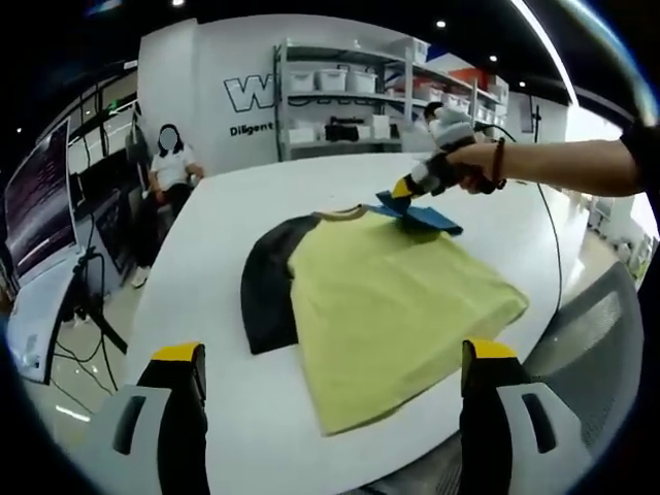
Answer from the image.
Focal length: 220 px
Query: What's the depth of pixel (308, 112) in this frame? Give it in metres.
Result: approx. 2.36 metres
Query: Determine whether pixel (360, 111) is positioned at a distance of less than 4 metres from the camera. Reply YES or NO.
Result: YES
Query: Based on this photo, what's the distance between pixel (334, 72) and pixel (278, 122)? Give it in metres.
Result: approx. 0.90 metres
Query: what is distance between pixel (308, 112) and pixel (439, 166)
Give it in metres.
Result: approx. 2.64 metres
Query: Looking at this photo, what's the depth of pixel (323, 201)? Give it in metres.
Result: approx. 0.59 metres
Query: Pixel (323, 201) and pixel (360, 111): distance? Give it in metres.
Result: approx. 2.69 metres
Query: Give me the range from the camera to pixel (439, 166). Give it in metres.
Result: approx. 0.29 metres
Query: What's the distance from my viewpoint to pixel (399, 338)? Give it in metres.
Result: approx. 0.24 metres
